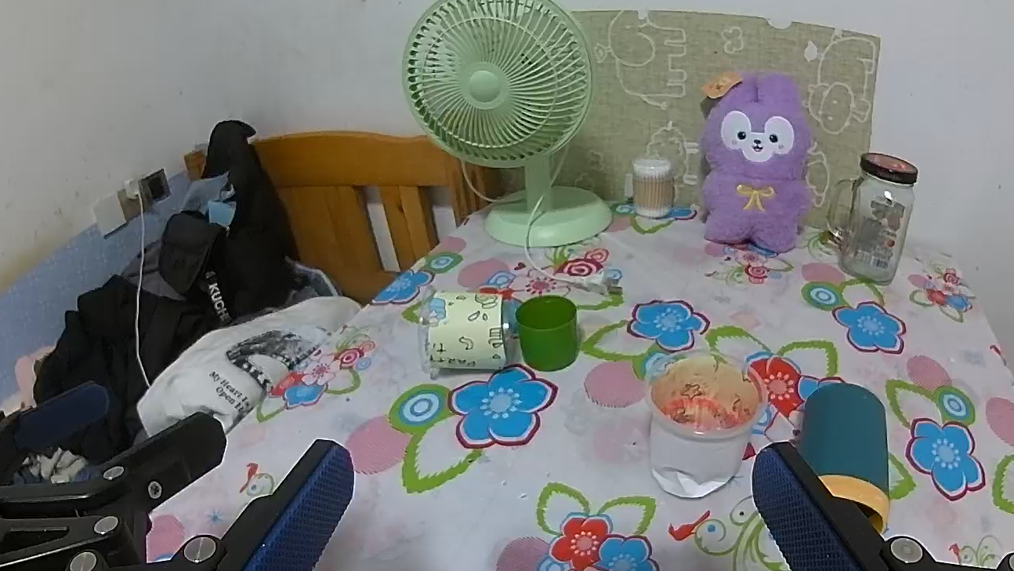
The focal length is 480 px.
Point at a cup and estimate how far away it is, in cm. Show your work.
Pixel: (548, 318)
Edge pixels: (544, 295), (551, 371)
Apparent size = sqrt((551 - 544)**2 + (371 - 295)**2) = 76 px
Real size ~ 6.6 cm
Depth = focal length * real size / apparent size = 480 * 6.6 / 76 = 41.7 cm
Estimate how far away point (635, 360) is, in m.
0.412
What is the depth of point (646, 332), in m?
0.442
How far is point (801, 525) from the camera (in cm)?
8.3
